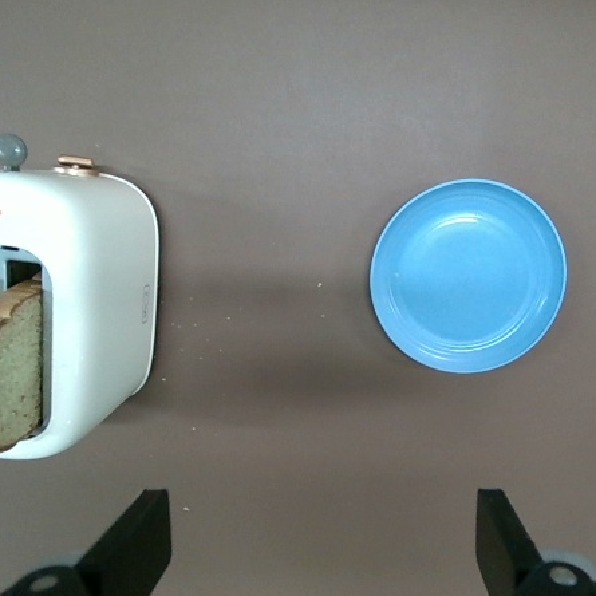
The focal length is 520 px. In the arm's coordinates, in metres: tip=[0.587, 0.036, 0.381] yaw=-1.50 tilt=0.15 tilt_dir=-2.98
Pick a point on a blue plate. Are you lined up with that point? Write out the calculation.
Blue plate: at (468, 263)
Where the gripper would land: (343, 273)
Gap right in the picture ≈ 0.130 m
Gap up in the picture ≈ 0.009 m
Picture right, in the arm's axes = (cos(yaw), sin(yaw)) = (cos(-1.50), sin(-1.50)) = (0.071, -0.997)
Picture up, in the arm's axes = (-sin(yaw), cos(yaw)) = (0.997, 0.071)
Move = gap right × picture right + gap up × picture up = 0.130 × (0.071, -0.997) + 0.009 × (0.997, 0.071) = (0.018, -0.129) m
Goal = tip + move = (0.587, 0.036) + (0.018, -0.129) = (0.605, -0.093) m
Length of the move = √(0.018² + (-0.129)²) = 0.130 m
Lined up (within 0.02 m)? 0.130 ≥ 0.02, so no
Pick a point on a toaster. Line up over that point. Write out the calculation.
Toaster: at (72, 222)
Where the gripper would land: (343, 273)
Gap right in the picture ≈ -0.193 m
Gap up in the picture ≈ 0.070 m
Picture right, in the arm's axes = (cos(yaw), sin(yaw)) = (cos(-1.50), sin(-1.50)) = (0.071, -0.997)
Picture up, in the arm's axes = (-sin(yaw), cos(yaw)) = (0.997, 0.071)
Move = gap right × picture right + gap up × picture up = -0.193 × (0.071, -0.997) + 0.070 × (0.997, 0.071) = (0.056, 0.197) m
Goal = tip + move = (0.587, 0.036) + (0.056, 0.197) = (0.643, 0.233) m
Length of the move = √(0.056² + 0.197²) = 0.205 m
Already lined up (within 0.02 m)? 0.205 ≥ 0.02, so no
